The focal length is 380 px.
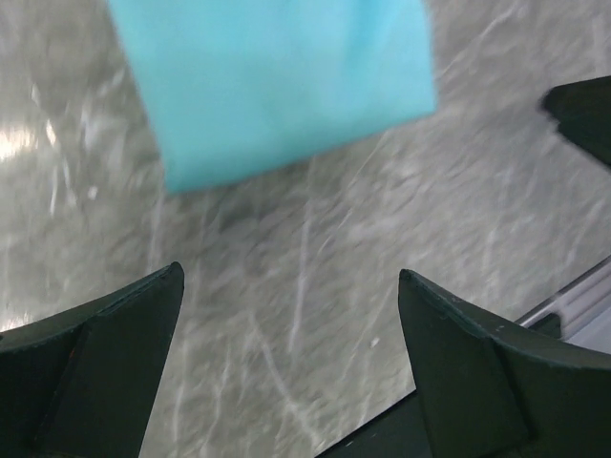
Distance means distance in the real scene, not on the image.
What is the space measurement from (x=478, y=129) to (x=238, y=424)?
13.02 inches

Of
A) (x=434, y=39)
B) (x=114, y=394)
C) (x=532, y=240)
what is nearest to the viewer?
(x=114, y=394)

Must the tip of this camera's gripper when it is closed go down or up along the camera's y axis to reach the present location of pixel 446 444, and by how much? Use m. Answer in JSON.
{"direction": "down", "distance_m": 0.039}

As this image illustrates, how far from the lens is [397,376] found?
0.345m

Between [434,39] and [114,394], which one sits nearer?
[114,394]

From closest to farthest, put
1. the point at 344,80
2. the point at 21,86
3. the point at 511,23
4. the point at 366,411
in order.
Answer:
the point at 21,86, the point at 344,80, the point at 366,411, the point at 511,23

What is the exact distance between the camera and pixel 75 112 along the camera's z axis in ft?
0.653

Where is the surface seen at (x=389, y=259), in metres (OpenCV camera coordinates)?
(0.073, 0.024, 0.320)

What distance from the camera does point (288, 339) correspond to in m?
0.283

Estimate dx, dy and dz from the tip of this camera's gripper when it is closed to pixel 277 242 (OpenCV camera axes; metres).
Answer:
(-0.013, -0.010, 0.118)

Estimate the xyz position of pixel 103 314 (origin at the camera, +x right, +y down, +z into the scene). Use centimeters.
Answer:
(-5.1, 2.1, 9.4)

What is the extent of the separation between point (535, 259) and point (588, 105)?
0.296 m

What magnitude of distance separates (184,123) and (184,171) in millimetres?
25

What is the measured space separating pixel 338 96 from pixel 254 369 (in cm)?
20.0

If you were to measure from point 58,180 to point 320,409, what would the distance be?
252 millimetres

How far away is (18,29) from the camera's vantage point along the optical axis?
0.602ft

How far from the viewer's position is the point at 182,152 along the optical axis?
0.198 m

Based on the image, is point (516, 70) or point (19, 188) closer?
point (19, 188)

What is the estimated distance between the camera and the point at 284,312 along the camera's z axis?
27.8cm

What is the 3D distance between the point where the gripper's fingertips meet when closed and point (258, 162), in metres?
0.096

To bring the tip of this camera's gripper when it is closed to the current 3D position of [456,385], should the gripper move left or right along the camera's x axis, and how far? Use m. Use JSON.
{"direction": "right", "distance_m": 0.044}

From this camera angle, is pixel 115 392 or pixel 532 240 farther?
pixel 532 240

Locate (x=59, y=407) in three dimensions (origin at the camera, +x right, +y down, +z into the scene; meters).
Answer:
(-0.050, 0.036, 0.076)

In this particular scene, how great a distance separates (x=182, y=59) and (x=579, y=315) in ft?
1.844

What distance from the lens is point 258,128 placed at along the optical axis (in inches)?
8.51

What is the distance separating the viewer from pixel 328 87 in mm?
236

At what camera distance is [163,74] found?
0.196m
